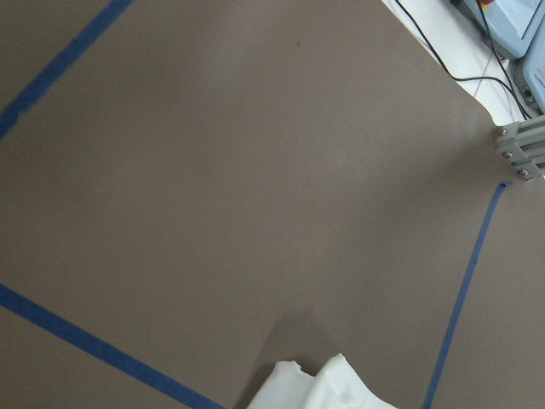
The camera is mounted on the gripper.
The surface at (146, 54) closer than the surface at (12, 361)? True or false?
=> false
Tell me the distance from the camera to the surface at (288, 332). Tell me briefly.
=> Roughly 30.9 centimetres from the viewpoint.
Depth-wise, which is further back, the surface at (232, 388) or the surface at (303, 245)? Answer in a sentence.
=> It would be the surface at (303, 245).
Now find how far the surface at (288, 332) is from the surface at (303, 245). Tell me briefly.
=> approx 6.9 centimetres
